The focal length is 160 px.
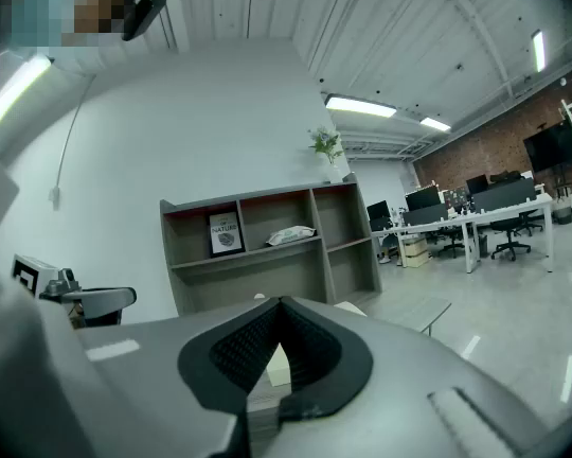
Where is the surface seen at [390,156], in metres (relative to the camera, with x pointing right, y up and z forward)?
(2.971, 2.015, 3.791)

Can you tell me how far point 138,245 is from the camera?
23.59 inches

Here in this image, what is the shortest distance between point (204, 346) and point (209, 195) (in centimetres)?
76.0

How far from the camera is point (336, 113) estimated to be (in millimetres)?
2230

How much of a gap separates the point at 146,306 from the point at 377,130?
168.32 inches

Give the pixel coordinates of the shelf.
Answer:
[258, 252]

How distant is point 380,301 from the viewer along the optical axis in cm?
61.2

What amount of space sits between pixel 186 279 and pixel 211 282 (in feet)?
0.363

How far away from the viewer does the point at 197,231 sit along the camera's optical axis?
66.6 cm

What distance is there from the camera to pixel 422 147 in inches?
132.05

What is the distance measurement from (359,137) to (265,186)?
3288 mm

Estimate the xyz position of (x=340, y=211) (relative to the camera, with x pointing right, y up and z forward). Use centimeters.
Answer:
(29.5, 9.3, 83.4)

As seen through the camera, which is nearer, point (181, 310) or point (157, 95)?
point (181, 310)

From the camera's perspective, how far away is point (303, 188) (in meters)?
0.657

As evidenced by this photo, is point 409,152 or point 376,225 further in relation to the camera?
point 409,152

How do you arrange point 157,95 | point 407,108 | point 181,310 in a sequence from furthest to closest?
point 407,108
point 157,95
point 181,310

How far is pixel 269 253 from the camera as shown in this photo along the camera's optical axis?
720 mm

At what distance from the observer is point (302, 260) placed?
761 millimetres
